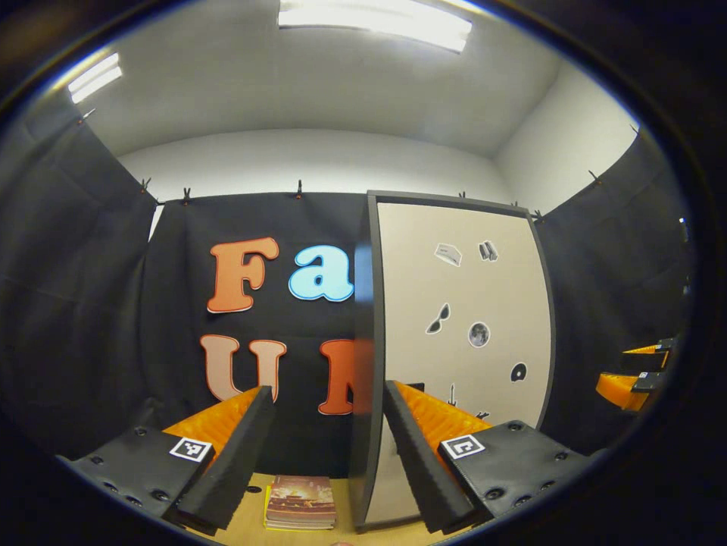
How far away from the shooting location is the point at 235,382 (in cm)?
64.9

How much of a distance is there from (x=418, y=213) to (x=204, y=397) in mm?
948

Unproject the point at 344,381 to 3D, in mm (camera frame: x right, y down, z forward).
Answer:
(-50, 386, 686)

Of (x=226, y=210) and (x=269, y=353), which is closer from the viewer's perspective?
(x=269, y=353)

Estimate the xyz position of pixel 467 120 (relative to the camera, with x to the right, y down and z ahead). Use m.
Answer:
(1.022, -1.554, 1.632)

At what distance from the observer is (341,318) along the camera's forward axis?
2.529 feet

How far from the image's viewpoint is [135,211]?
0.606m

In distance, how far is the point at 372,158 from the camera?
5.928 ft

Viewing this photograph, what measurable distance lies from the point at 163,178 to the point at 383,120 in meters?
2.176

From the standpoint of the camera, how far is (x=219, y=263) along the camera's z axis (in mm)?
792

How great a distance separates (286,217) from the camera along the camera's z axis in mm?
927

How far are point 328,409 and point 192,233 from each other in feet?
3.068

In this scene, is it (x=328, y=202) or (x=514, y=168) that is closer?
(x=328, y=202)

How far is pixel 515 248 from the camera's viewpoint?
445 millimetres

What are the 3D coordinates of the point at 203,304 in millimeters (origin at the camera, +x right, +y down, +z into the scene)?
(-571, 130, 725)

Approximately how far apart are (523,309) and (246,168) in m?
2.125

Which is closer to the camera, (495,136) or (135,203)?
(135,203)

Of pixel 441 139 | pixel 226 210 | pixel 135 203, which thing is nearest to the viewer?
pixel 135 203

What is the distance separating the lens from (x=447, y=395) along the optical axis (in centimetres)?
33.0

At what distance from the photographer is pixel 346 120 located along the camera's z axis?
1836 millimetres

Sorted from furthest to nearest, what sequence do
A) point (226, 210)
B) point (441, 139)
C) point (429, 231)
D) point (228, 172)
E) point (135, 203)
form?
point (441, 139), point (228, 172), point (226, 210), point (135, 203), point (429, 231)

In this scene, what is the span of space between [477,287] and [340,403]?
1.913ft

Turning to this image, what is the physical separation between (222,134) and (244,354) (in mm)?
2427
